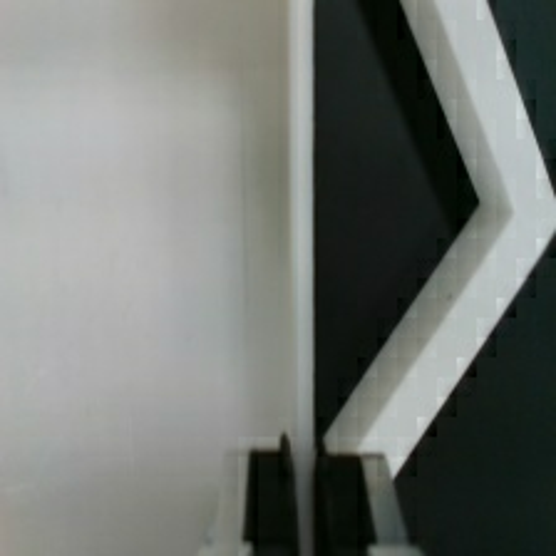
How far back from the lens is the bent white strip located at <517, 212>, in millimetres? Just the number.
196
nearer the camera? the spot at <470, 482> or the spot at <472, 147>
spot at <472, 147>
Depth to the spot at <90, 177>, please. Report lengths in millimetres. Just the number.
144
Please estimate how far the bent white strip located at <517, 212> lies from the spot at <470, 482>. Report lengths in millimetres. Just the number.
99
Checking: how far is the spot at <366, 88> from my camera right now, in millimetres? Just the number.
209
